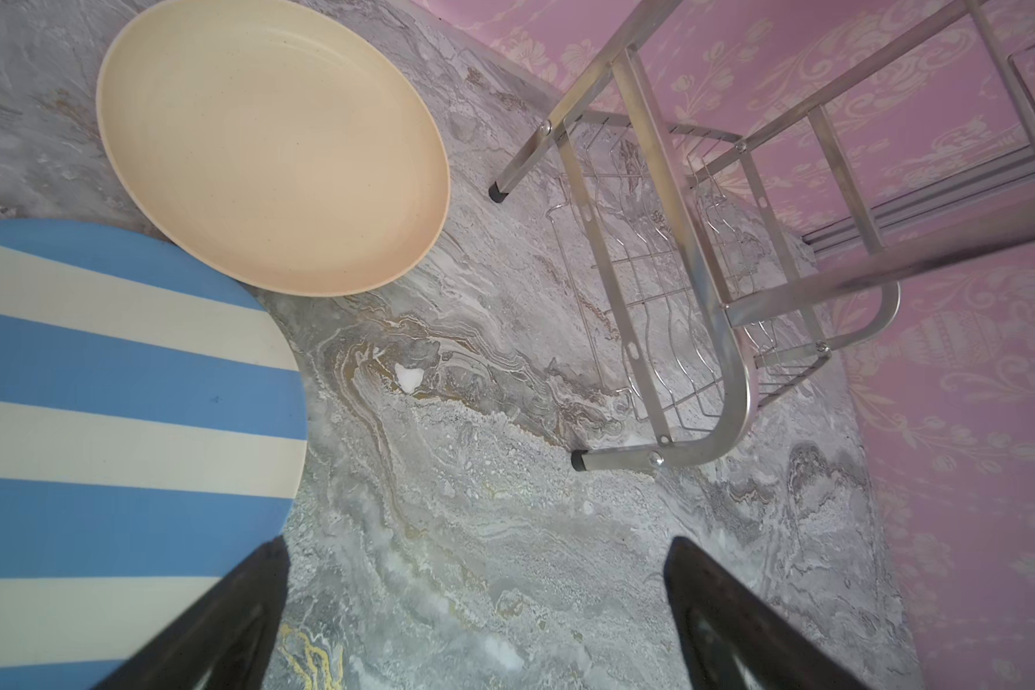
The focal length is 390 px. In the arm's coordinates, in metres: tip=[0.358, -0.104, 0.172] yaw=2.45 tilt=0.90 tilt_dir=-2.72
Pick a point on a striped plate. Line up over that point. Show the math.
Striped plate: pixel (117, 417)
Where the gripper would land: (337, 511)
Gap right in the image ≈ -0.108 m
Gap up in the image ≈ 0.044 m
Image right, in the arm's axes = (cos(yaw), sin(yaw)) = (cos(2.45), sin(2.45)) = (-0.770, 0.638)
Image up, in the arm's axes = (-sin(yaw), cos(yaw)) = (-0.638, -0.770)
Move = gap right × image right + gap up × image up = -0.108 × (-0.770, 0.638) + 0.044 × (-0.638, -0.770) = (0.055, -0.103) m
New position = tip + move = (0.358, -0.104) + (0.055, -0.103) = (0.413, -0.207) m
Length of the move = √(0.055² + (-0.103)²) = 0.117 m
Lined up already (within 0.02 m)? 0.117 ≥ 0.02, so no
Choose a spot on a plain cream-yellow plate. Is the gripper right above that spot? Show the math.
Plain cream-yellow plate: pixel (271, 133)
Where the gripper would land: (337, 511)
Gap right in the image ≈ -0.067 m
Gap up in the image ≈ 0.222 m
Image right, in the arm's axes = (cos(yaw), sin(yaw)) = (cos(2.45), sin(2.45)) = (-0.770, 0.638)
Image up, in the arm's axes = (-sin(yaw), cos(yaw)) = (-0.638, -0.770)
Move = gap right × image right + gap up × image up = -0.067 × (-0.770, 0.638) + 0.222 × (-0.638, -0.770) = (-0.090, -0.214) m
New position = tip + move = (0.358, -0.104) + (-0.090, -0.214) = (0.268, -0.318) m
Length of the move = √((-0.090)² + (-0.214)²) = 0.232 m
Lined up (within 0.02 m)? 0.232 ≥ 0.02, so no
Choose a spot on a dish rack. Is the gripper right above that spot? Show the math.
Dish rack: pixel (713, 337)
Where the gripper would land: (337, 511)
Gap right in the image ≈ 0.156 m
Gap up in the image ≈ 0.083 m
Image right, in the arm's axes = (cos(yaw), sin(yaw)) = (cos(2.45), sin(2.45)) = (-0.770, 0.638)
Image up, in the arm's axes = (-sin(yaw), cos(yaw)) = (-0.638, -0.770)
Move = gap right × image right + gap up × image up = 0.156 × (-0.770, 0.638) + 0.083 × (-0.638, -0.770) = (-0.173, 0.036) m
New position = tip + move = (0.358, -0.104) + (-0.173, 0.036) = (0.185, -0.068) m
Length of the move = √((-0.173)² + 0.036²) = 0.177 m
Lined up (within 0.02 m)? 0.177 ≥ 0.02, so no
